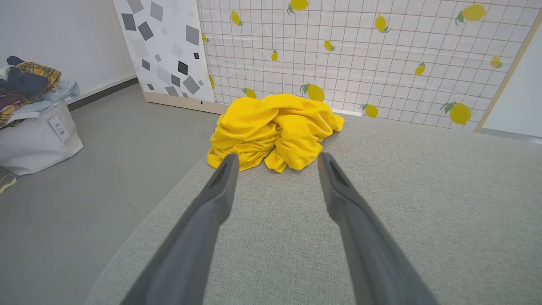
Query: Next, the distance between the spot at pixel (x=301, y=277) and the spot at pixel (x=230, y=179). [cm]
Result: Looks like 16.2 centimeters.
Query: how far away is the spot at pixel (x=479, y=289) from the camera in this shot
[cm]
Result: About 17.6 centimeters.
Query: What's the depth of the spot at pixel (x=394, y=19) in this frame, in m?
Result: Roughly 0.728 meters from the viewpoint.
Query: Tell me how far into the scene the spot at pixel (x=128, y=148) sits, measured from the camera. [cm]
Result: Maybe 101.2 centimeters.
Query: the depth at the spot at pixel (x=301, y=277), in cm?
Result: Roughly 19.7 centimeters from the viewpoint.
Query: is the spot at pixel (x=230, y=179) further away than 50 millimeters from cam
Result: Yes
